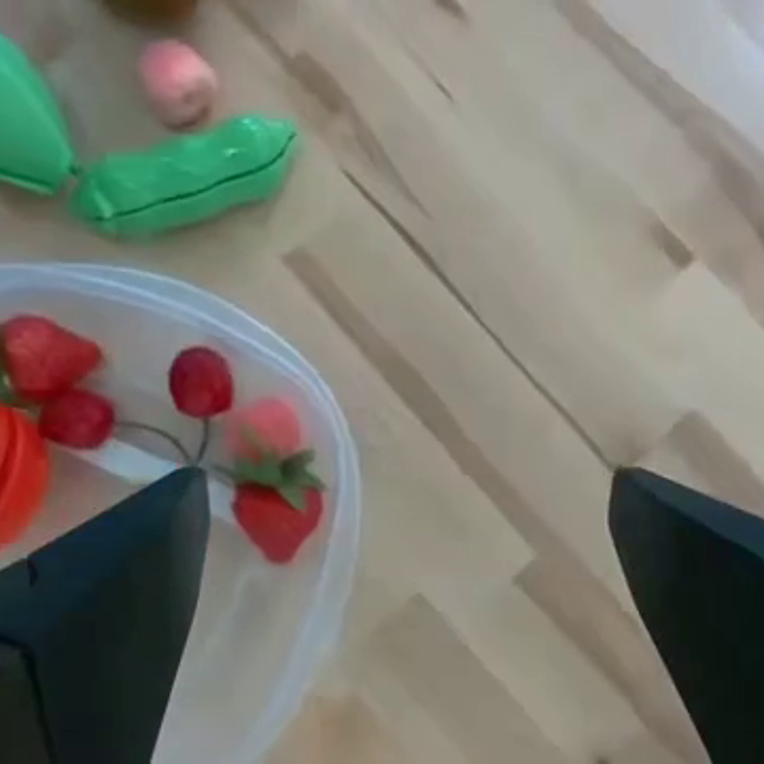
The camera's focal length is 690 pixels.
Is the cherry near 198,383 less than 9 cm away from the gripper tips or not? No
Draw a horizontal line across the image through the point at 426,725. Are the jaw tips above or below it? Above
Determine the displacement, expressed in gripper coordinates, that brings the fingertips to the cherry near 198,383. 7.2 cm left / 3.4 cm down / 14.2 cm forward
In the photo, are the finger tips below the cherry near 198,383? Yes
